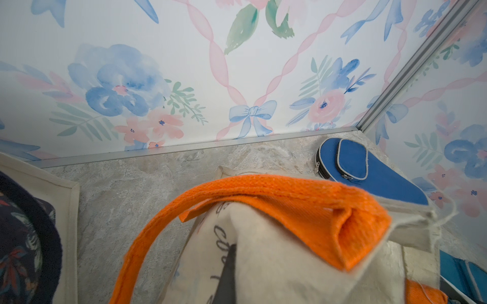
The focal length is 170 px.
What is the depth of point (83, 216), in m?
0.306
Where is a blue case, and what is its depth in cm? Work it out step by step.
Pixel: (347, 164)
Endpoints: (317, 152), (414, 184)
Apparent size = √((414 - 317)² + (184 - 152)²) = 102 px
Physical size ≈ 28.9 cm
Distance = focal length · physical size / apparent size = 170 · 28.9 / 102 = 48.2 cm
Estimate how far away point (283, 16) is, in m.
0.332
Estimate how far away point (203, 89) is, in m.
0.378
